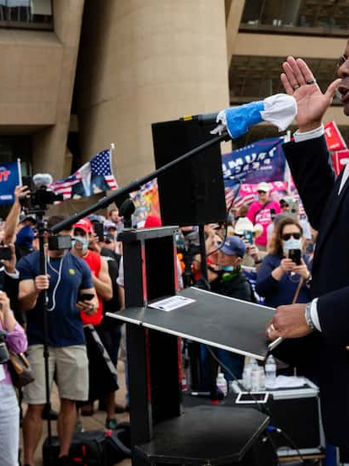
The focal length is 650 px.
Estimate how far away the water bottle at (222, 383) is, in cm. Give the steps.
Edges: (221, 372), (222, 393)
Physical span ≈ 18.8 cm
Span in pixels = √((222 - 221)² + (393 - 372)²) = 21 px
Depth = focal length · physical span / span in pixels = 650 · 18.8 / 21 = 581.9 cm
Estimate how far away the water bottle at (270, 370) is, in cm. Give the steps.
Edges: (270, 355), (270, 382)
Physical span ≈ 24.0 cm
Span in pixels = 382 - 355 = 27 px
Depth = focal length · physical span / span in pixels = 650 · 24.0 / 27 = 577.8 cm
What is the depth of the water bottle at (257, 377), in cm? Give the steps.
Edges: (257, 363), (257, 391)
Physical span ≈ 23.4 cm
Span in pixels = 391 - 363 = 28 px
Depth = focal length · physical span / span in pixels = 650 · 23.4 / 28 = 543.2 cm
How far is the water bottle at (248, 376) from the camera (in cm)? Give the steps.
Edges: (249, 357), (246, 390)
Physical span ≈ 27.8 cm
Span in pixels = √((249 - 246)² + (390 - 357)²) = 33 px
Depth = focal length · physical span / span in pixels = 650 · 27.8 / 33 = 547.6 cm
